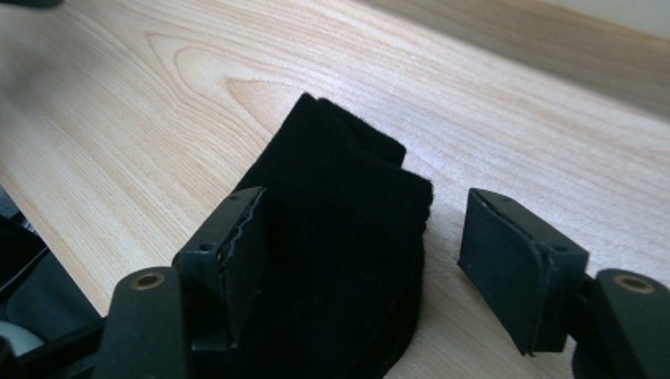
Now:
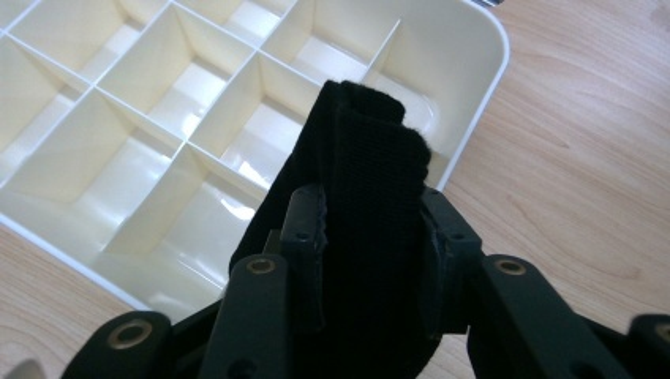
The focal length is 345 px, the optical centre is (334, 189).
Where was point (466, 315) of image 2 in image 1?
on the gripper
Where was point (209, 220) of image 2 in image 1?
out of view
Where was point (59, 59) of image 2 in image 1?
out of view
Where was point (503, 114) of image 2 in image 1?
out of view
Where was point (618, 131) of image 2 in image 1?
out of view
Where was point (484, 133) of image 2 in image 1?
out of view
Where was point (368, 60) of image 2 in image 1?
out of view
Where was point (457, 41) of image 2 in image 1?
out of view
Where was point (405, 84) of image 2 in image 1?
out of view
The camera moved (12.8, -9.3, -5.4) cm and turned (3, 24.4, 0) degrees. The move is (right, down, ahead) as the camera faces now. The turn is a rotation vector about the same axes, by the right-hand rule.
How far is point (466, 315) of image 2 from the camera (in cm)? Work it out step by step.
Same point in image 1: it moves with the camera, so can't triangulate
Depth by eye ≈ 7.3 cm
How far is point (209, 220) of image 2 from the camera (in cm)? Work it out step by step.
Same point in image 1: out of view, so can't triangulate
Depth by eye ≈ 20.7 cm
